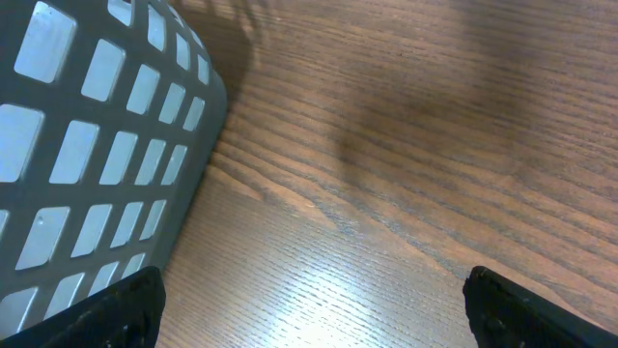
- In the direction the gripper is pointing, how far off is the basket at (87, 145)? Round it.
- About 4 centimeters along the axis.
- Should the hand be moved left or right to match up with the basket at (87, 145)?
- Left, no doubt.
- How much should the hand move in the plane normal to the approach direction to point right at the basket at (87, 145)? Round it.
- It's 8 centimeters to the left and 3 centimeters up in the gripper's frame.
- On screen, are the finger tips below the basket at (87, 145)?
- Yes.
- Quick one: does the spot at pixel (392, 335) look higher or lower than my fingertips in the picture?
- The spot at pixel (392, 335) is lower in the picture.
